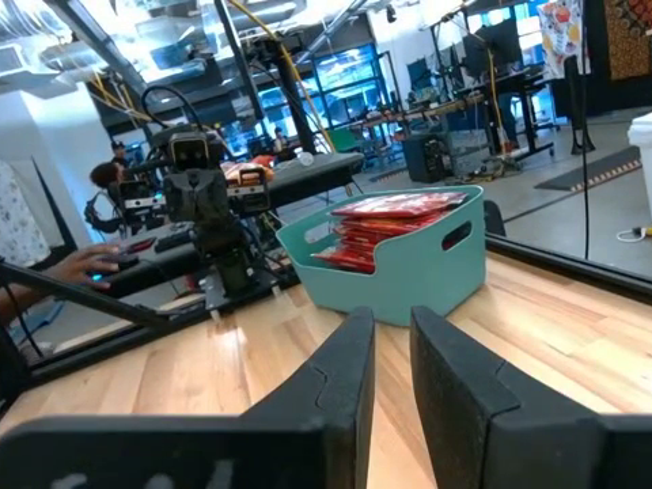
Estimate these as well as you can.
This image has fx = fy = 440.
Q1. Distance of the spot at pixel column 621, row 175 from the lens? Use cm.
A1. 326.3 centimetres

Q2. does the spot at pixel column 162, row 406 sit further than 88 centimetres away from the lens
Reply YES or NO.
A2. NO

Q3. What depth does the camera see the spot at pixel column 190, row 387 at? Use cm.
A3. 54.0 centimetres

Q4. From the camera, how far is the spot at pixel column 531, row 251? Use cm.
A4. 56.1 centimetres

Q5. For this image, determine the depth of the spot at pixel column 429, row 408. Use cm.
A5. 8.6 centimetres

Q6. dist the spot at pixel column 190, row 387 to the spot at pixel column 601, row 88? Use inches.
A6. 232.2 inches

